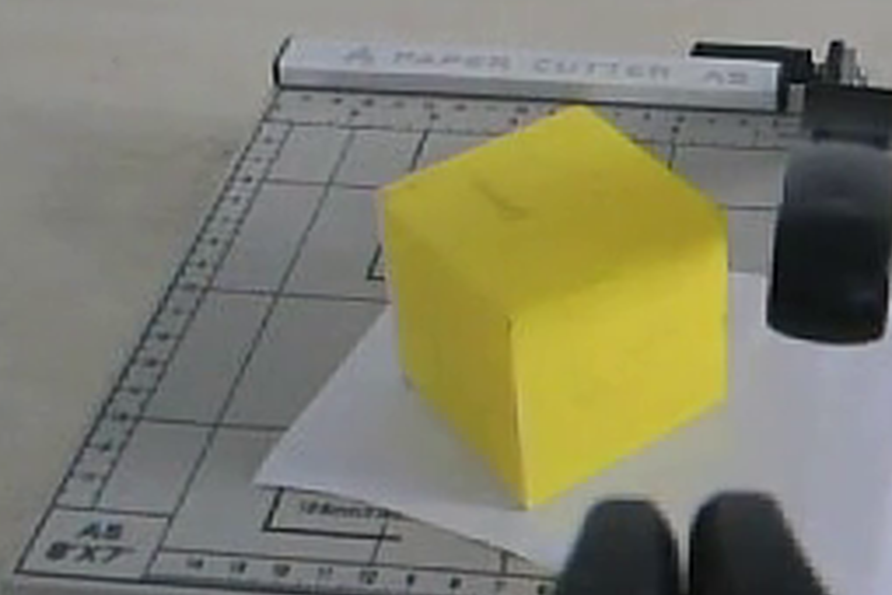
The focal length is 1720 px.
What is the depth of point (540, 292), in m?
0.391
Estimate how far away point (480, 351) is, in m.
0.403
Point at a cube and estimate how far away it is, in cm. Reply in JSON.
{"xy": [561, 299], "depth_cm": 39.1}
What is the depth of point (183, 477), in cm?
42.6
